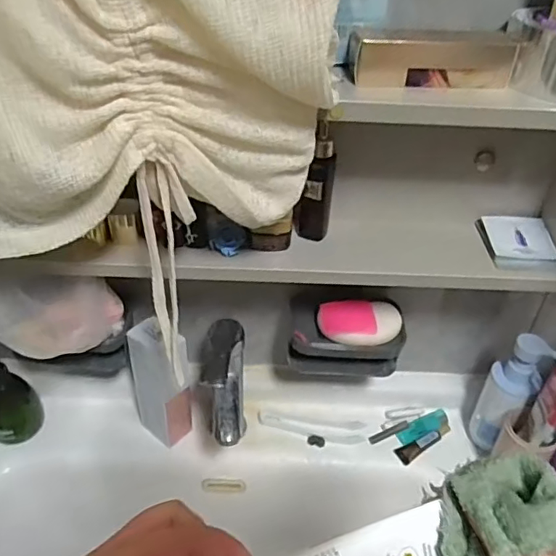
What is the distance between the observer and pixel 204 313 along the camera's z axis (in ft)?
2.32

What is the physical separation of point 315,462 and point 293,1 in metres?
0.56

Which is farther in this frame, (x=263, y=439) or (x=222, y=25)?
(x=263, y=439)

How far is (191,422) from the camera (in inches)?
28.27

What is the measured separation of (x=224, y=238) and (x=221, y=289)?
0.19 metres

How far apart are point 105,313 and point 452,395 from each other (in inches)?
18.76

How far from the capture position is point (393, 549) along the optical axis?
10.36 inches

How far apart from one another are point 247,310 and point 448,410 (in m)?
0.31

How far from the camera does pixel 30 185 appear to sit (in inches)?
14.97

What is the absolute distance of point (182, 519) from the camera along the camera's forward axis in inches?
10.01

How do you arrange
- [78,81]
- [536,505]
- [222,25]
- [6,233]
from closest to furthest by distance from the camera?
[536,505], [222,25], [78,81], [6,233]

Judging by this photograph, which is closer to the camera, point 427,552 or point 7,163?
point 427,552

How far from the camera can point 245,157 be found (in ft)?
1.33

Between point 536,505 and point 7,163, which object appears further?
point 7,163

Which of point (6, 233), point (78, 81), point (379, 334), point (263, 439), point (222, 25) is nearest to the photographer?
point (222, 25)

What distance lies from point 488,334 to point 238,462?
36.5cm

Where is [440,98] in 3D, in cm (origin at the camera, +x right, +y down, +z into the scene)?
(13.3, -14.6, 44.7)

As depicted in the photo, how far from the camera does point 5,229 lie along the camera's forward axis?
440 millimetres

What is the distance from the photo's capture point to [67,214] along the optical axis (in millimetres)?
430

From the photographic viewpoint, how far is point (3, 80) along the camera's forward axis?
1.188 feet

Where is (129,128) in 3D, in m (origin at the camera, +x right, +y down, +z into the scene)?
(-0.100, -0.101, 0.371)

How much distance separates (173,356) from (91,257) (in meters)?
0.13

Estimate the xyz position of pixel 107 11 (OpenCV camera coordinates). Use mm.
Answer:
(-104, -161, 333)
